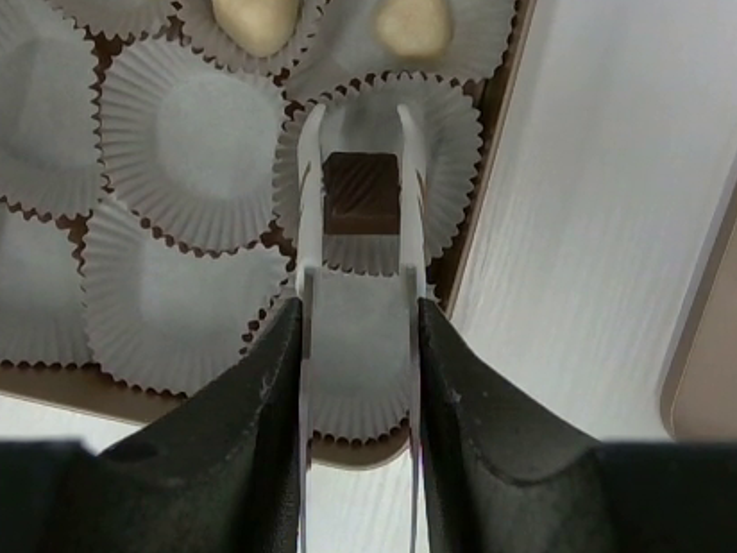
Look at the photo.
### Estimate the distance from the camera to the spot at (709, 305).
279 mm from the camera.

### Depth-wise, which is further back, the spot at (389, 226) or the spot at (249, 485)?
Probably the spot at (389, 226).

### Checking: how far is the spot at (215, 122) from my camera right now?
Roughly 252 mm from the viewpoint.

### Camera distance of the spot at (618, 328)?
I'd estimate 285 mm.

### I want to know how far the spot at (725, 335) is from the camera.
It's roughly 282 mm from the lens.

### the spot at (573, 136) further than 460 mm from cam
No

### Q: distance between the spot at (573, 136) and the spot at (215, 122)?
That's roughly 136 mm.

